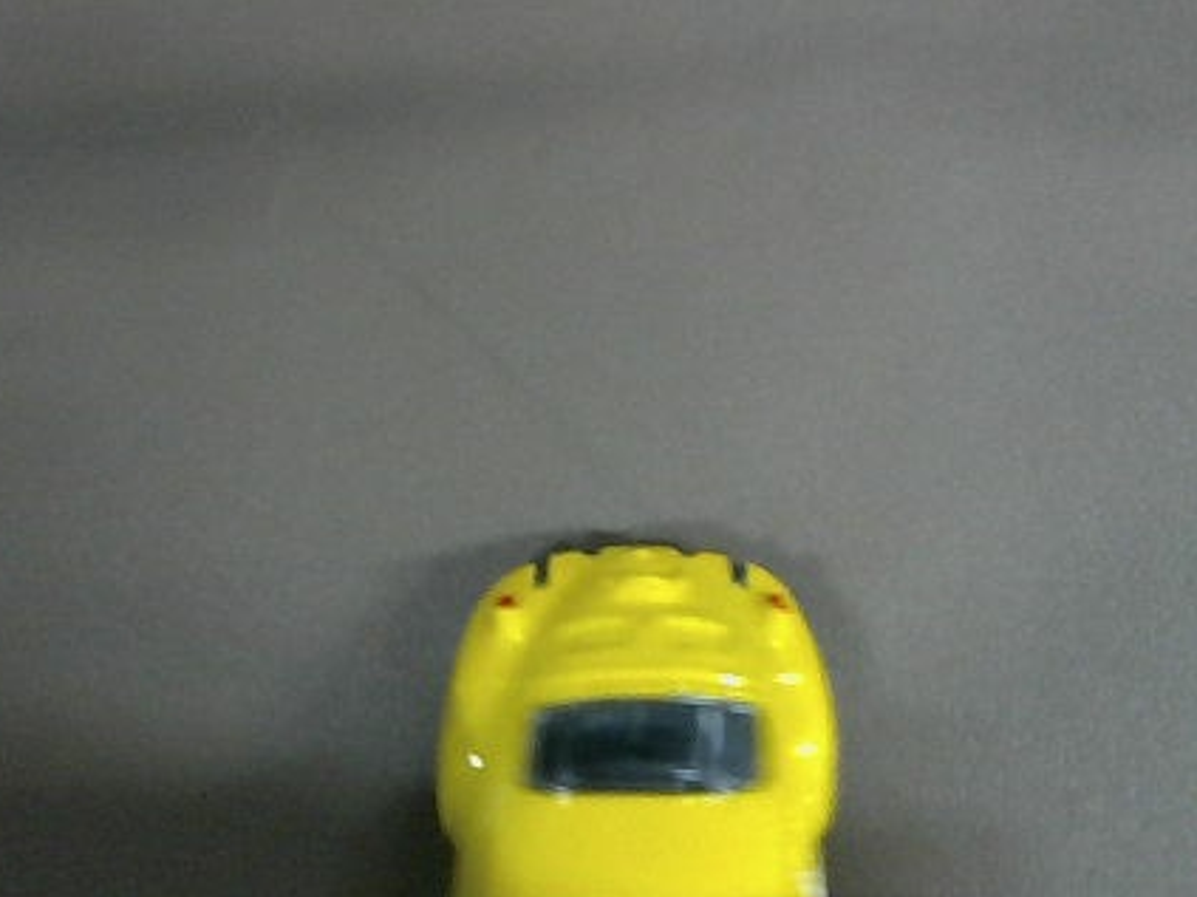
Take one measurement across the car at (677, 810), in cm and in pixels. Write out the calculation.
Physical span ≈ 4.4 cm
Endpoints: (440, 810), (833, 810)
Apparent span = 833 − 440 = 393 px
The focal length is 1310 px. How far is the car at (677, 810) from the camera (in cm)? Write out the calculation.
Depth = focal length × physical span / apparent span = 1310 × 4.4 / 393 = 14.7 cm
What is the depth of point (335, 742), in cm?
17.2
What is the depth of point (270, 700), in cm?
17.3
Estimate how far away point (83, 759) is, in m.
0.172
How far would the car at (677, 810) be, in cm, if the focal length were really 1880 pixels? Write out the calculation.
Depth = focal length × physical span / apparent span = 1880 × 4.4 / 393 = 21.0 cm
